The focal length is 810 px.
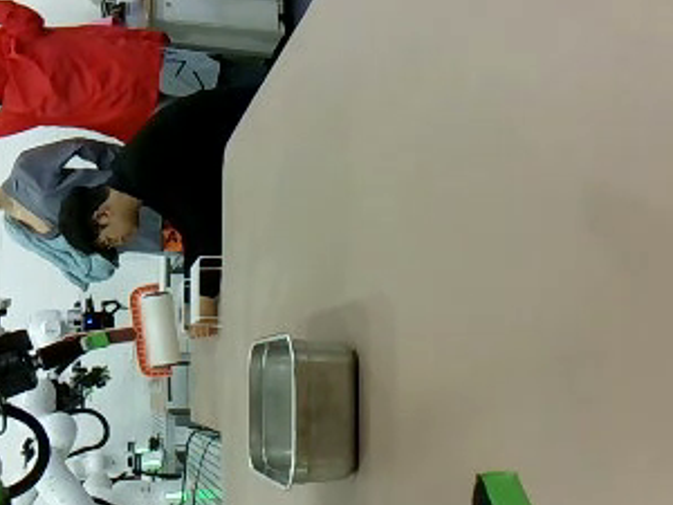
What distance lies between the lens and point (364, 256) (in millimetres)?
645

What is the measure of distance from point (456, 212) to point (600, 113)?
0.150 metres

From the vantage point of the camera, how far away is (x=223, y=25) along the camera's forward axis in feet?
13.813

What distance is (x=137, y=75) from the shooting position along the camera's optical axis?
3.293 metres

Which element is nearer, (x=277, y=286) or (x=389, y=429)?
(x=389, y=429)

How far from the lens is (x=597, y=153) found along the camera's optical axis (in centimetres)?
35.6

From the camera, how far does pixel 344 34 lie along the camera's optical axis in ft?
2.327

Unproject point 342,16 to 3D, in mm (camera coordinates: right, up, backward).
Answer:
(8, 215, -721)

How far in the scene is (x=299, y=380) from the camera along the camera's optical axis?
0.613 meters

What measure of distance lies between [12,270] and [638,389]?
15.319 feet

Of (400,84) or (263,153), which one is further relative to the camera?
(263,153)

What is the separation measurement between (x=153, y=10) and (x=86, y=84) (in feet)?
3.223

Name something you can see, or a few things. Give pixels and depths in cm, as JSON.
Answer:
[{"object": "table", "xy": [611, 133], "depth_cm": 34.6}, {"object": "pan", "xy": [306, 409], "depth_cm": 61.2}]

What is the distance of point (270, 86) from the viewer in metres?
0.980

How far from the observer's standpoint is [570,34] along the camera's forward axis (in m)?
0.374

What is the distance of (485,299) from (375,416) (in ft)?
0.631

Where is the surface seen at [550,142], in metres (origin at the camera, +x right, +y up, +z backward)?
(0.107, 0.055, -0.394)

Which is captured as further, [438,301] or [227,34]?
[227,34]
